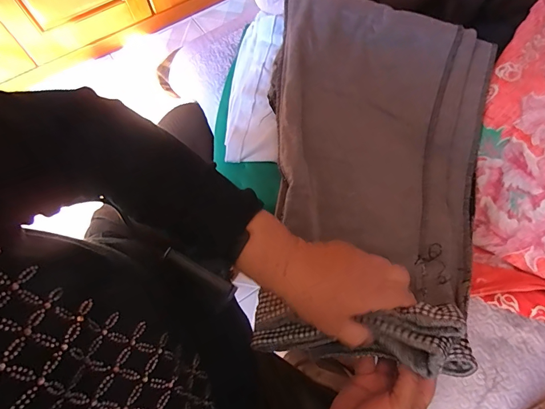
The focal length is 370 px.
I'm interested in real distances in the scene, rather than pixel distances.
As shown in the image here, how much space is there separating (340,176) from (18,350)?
12.77 inches

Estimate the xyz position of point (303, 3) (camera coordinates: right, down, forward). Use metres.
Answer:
(0.039, -0.251, 0.462)

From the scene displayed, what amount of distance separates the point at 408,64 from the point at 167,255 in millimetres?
363

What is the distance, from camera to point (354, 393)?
366 millimetres

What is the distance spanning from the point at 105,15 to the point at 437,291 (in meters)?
1.175

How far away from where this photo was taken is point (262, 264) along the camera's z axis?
315 mm

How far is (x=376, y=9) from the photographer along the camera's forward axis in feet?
1.517

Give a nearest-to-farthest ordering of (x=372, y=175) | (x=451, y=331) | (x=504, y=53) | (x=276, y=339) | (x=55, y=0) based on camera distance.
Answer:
(x=451, y=331) → (x=276, y=339) → (x=372, y=175) → (x=504, y=53) → (x=55, y=0)

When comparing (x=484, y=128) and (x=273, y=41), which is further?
(x=273, y=41)

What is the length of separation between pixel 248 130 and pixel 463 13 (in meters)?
0.389

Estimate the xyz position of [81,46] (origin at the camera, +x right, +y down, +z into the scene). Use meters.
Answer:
(-0.571, -0.474, 1.132)

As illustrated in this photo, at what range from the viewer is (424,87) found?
45.7 cm

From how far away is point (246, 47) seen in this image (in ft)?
1.741

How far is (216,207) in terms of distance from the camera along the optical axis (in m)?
0.358

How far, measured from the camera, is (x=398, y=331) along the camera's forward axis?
0.326 m

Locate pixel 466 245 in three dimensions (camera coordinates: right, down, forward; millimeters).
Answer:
(215, 45, 408)

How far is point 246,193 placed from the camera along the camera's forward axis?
359 millimetres

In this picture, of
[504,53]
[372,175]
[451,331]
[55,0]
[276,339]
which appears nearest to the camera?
[451,331]

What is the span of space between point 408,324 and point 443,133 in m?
0.242

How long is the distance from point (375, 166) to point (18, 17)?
1.072 meters

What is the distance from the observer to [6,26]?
100.8 centimetres

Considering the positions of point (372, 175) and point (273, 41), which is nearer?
point (372, 175)
